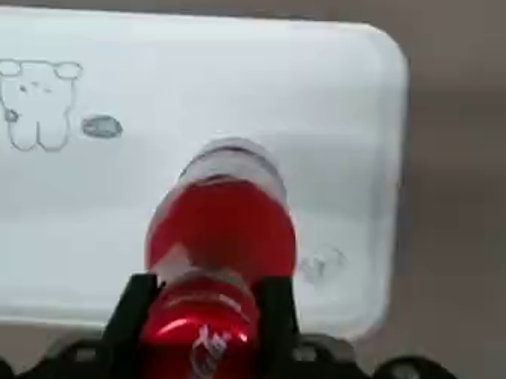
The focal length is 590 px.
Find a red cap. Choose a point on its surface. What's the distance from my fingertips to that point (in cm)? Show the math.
Where the fingertips would meet: at (212, 305), depth: about 15.6 cm
Red cap: at (199, 340), depth: about 12.2 cm
Ahead = object depth - fingertip depth = 12.2 - 15.6 = -3.4 cm
Right of the fingertips: about -0.1 cm
Down from the fingertips: about -0.4 cm
Distance = sqrt(ahead^2 + right^2 + down^2) = sqrt((-3.4)^2 + (-0.1)^2 + (-0.4)^2) = 3.4 cm
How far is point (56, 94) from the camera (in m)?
0.41
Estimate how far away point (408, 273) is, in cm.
42.3
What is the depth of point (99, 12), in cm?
39.9
